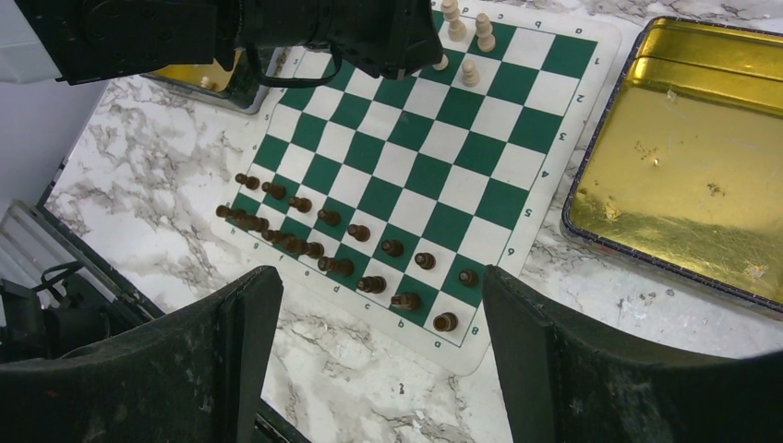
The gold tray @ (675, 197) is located 11 in from the end effector's fingertips.
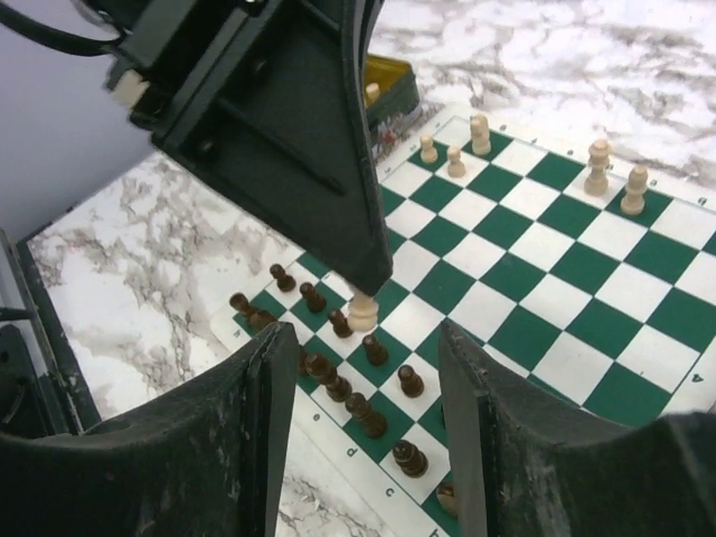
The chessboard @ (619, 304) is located 10 in from the end effector's fingertips.
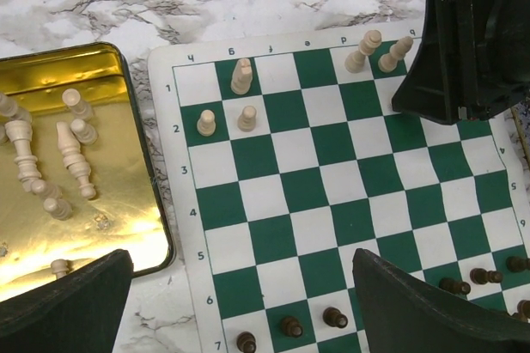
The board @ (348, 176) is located 8 in from the end effector's fingertips.
